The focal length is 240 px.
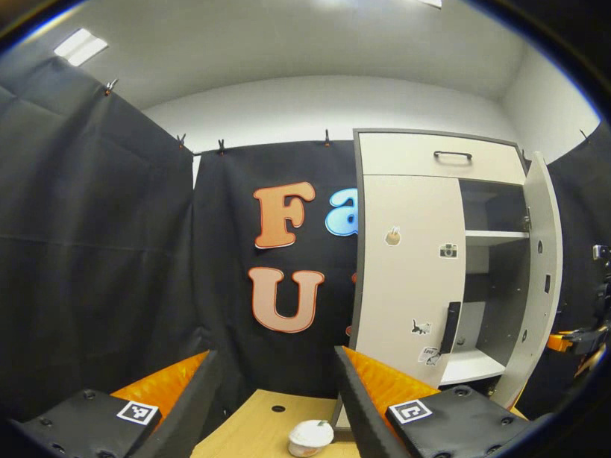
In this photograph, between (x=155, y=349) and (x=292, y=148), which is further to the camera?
(x=292, y=148)

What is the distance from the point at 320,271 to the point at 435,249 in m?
0.58

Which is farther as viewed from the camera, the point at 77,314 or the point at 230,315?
the point at 230,315

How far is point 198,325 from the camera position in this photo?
974mm

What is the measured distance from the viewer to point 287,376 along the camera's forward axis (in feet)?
3.11

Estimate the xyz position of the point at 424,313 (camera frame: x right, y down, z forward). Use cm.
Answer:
(29.4, 22.1, 49.0)

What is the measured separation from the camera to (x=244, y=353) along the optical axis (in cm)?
101.2

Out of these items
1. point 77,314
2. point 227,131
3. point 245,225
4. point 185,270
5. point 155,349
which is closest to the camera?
point 77,314

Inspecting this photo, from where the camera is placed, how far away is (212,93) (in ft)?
7.25

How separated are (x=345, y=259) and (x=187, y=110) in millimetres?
2589

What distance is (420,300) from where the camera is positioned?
0.50m

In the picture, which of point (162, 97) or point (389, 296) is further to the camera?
point (162, 97)

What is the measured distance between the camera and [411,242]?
53.5 centimetres

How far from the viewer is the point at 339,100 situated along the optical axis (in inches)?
76.18

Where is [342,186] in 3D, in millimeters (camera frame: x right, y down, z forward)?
(170, -223, 1072)

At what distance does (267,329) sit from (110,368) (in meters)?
0.72

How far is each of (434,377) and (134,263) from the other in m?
1.01

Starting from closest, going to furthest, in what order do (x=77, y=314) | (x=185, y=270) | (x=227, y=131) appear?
(x=77, y=314)
(x=185, y=270)
(x=227, y=131)

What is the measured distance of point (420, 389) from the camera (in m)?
0.08

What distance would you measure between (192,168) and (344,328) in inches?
46.91

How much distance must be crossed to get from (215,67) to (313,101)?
114.6cm

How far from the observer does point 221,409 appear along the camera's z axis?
3.011 feet

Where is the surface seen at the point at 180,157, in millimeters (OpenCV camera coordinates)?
(-611, -424, 1028)
